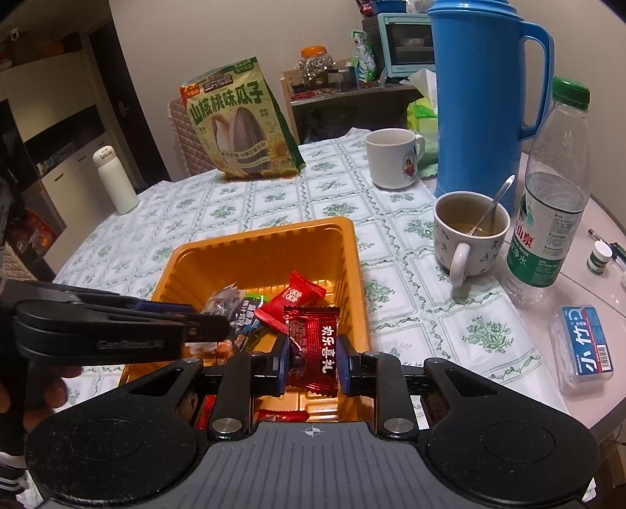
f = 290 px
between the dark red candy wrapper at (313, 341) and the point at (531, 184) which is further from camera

point at (531, 184)

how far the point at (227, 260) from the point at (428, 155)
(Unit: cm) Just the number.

38.3

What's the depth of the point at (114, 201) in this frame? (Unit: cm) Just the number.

62.5

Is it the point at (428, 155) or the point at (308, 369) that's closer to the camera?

point at (308, 369)

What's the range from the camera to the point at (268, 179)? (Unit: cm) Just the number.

57.2

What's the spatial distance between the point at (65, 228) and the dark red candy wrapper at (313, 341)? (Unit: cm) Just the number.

260.2

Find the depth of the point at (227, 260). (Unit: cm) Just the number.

33.1

